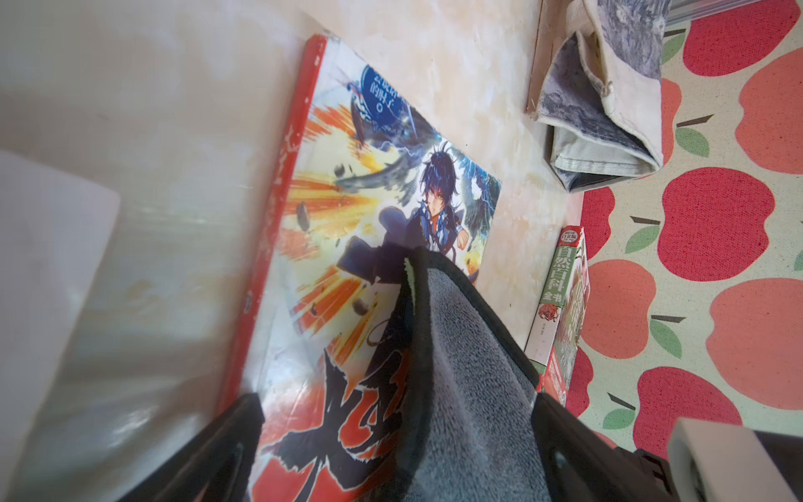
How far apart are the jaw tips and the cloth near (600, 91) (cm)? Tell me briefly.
approx 27.7 centimeters
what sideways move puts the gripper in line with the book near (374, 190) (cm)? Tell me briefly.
Looks like 1.0 centimeters to the left.
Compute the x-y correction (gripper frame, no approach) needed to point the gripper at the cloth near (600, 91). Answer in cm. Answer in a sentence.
You'd move 17.0 centimeters to the right and 9.0 centimeters up.
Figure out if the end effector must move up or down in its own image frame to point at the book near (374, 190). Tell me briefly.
Up, toward the book near (374, 190).
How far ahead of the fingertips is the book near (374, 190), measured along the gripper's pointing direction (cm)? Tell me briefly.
6.1 centimeters or so.
